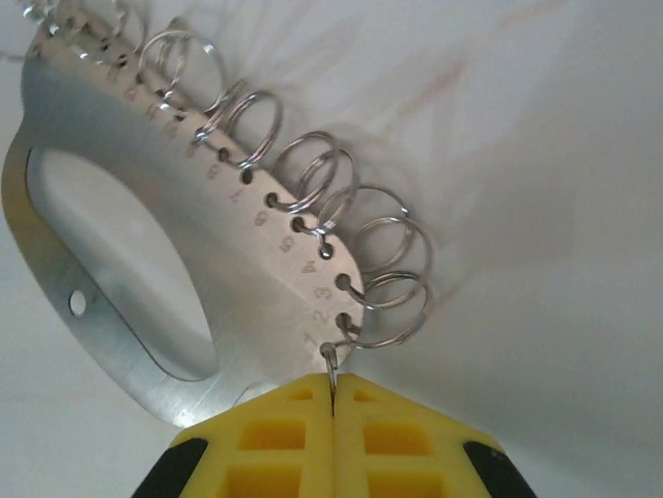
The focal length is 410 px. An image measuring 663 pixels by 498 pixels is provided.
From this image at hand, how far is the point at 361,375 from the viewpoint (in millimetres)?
109

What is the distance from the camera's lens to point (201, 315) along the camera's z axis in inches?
4.94

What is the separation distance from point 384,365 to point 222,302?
0.050 metres

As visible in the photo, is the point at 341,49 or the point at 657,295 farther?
the point at 341,49

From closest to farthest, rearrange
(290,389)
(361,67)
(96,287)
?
(290,389) → (361,67) → (96,287)

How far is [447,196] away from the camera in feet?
0.321

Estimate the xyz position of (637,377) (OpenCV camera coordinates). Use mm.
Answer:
(66, 27, 86)

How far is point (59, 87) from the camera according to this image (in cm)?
13.7

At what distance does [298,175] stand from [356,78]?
2.9cm

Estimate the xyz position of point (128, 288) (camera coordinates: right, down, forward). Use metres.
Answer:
(-0.067, 0.013, 0.136)

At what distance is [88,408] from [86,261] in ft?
0.181

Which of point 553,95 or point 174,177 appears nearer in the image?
point 553,95

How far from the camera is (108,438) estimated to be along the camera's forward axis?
147mm

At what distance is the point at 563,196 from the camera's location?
0.089m

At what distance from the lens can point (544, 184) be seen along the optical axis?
9.0cm

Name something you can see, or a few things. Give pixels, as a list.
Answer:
- thin end ring (332, 365)

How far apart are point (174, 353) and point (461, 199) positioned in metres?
0.099

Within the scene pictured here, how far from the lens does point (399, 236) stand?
0.336 feet
